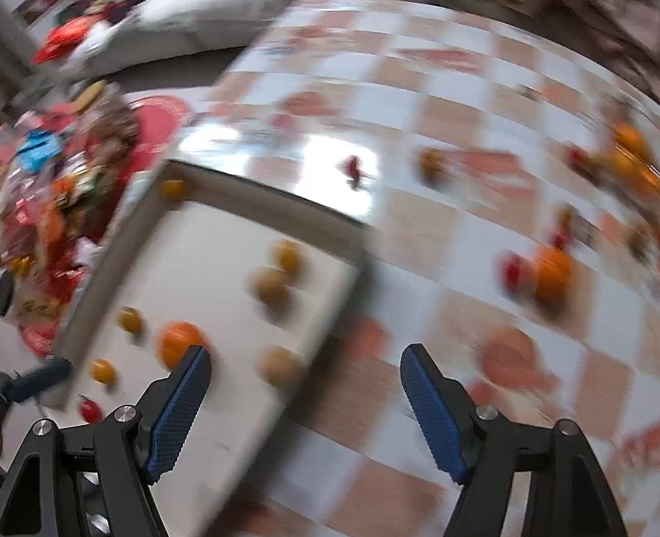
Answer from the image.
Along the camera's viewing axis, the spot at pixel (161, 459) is 0.06 m out.
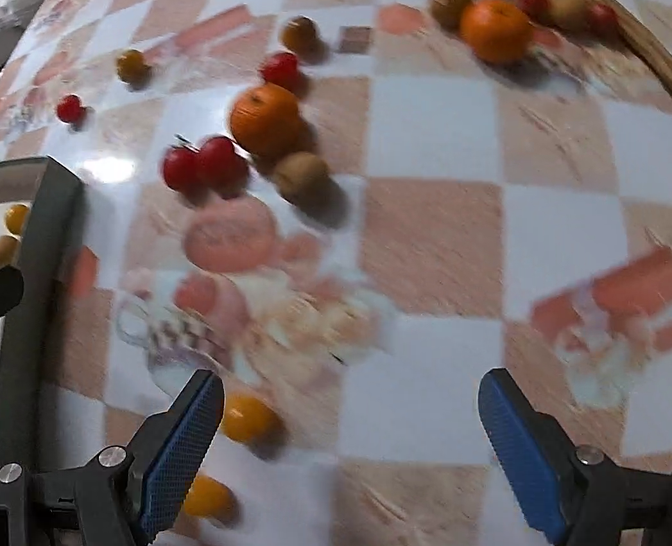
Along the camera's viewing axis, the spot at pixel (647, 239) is 0.15 m out.
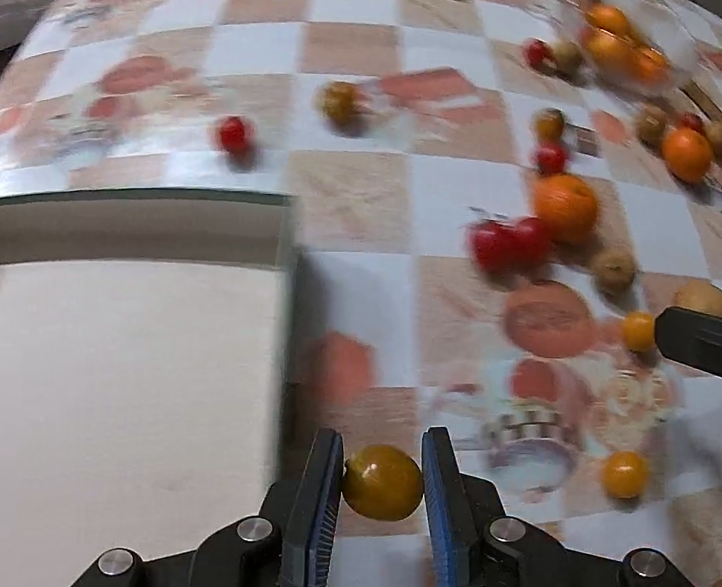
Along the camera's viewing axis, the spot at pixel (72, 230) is 0.21 m out.
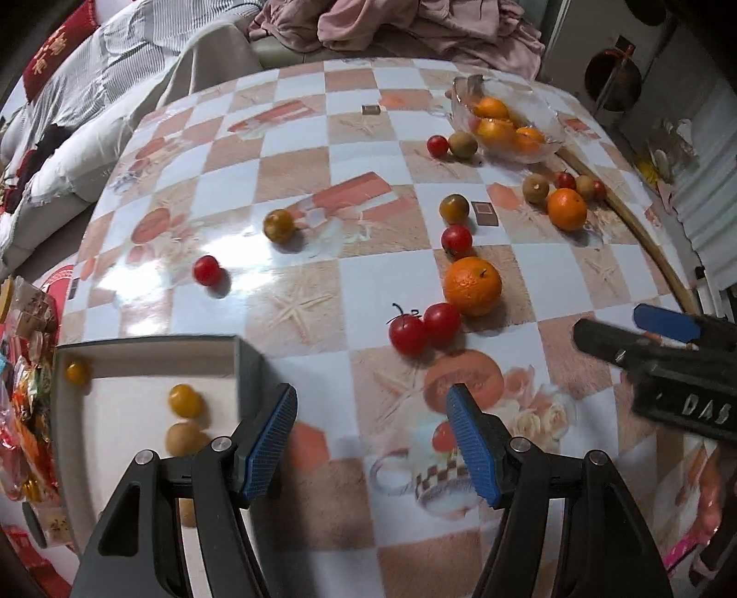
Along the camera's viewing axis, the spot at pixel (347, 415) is 0.16 m out.
